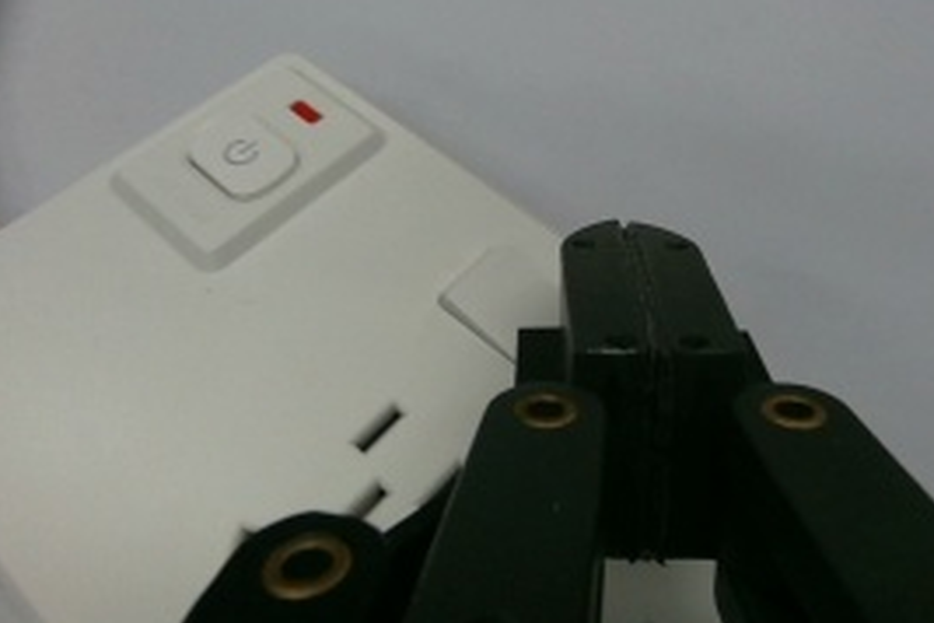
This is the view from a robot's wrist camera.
The distance from the power button at (243, 159) to the power strip at (204, 358) is 4 cm.
The power button at (243, 159) has a depth from the camera of 13 cm.
In this image, the depth of the power strip is roughly 11 cm.
